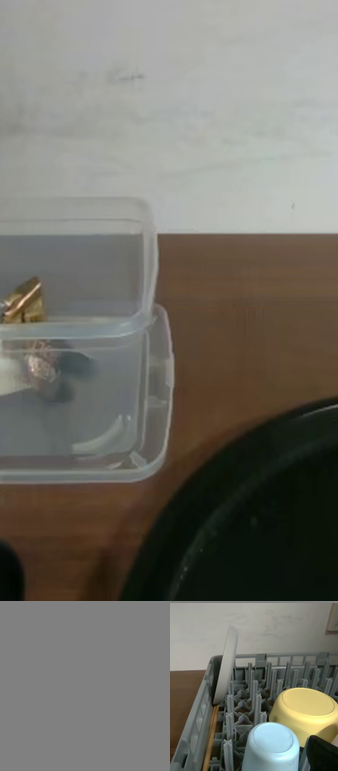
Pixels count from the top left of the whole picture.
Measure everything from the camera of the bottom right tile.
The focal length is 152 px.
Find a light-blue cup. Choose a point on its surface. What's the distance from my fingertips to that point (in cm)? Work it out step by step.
Where the fingertips would meet: at (233, 742), depth ≈ 9.5 cm
Light-blue cup: at (273, 745), depth ≈ 16.0 cm
Ahead = object depth − fingertip depth = 16.0 − 9.5 = 6.5 cm
Right of the fingertips ≈ 4.2 cm
Down from the fingertips ≈ 2.8 cm
Distance = √(ahead² + right² + down²) = √(6.5² + 4.2² + 2.8²) = 8.2 cm
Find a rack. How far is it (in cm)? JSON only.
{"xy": [195, 729], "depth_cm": 22.5}
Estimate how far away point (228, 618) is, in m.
0.530
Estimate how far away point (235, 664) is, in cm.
47.6
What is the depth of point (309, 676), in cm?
45.9
